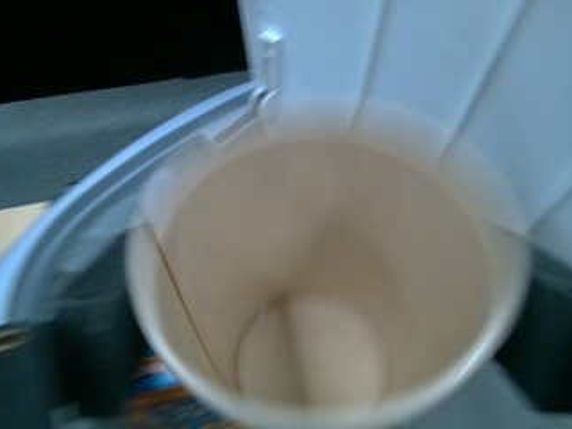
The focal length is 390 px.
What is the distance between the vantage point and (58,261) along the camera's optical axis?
0.130 meters

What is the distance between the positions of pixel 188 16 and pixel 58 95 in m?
0.545

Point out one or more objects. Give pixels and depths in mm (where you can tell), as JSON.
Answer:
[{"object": "blurred cup", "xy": [326, 295]}, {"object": "lid", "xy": [476, 108], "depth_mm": 107}]

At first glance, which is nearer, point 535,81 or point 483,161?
point 535,81

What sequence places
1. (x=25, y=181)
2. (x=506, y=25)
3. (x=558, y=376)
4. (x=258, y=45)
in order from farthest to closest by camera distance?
(x=25, y=181), (x=258, y=45), (x=506, y=25), (x=558, y=376)

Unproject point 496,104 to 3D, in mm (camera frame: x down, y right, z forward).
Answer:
(-29, 55, 103)

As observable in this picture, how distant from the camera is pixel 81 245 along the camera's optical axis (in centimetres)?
13.8

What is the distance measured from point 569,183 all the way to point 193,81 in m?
1.587

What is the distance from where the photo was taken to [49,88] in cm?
130.2

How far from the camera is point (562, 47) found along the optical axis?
0.086m

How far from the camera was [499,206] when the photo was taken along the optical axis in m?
0.110

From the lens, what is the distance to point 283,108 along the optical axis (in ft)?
0.533

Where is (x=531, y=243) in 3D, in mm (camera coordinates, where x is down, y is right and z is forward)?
(9, 74, 119)

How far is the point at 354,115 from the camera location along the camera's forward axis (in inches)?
5.46

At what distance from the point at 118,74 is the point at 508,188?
4.858 feet

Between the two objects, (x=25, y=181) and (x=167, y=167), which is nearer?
(x=167, y=167)

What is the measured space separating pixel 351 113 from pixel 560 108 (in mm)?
63

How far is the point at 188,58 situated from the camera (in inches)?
54.46
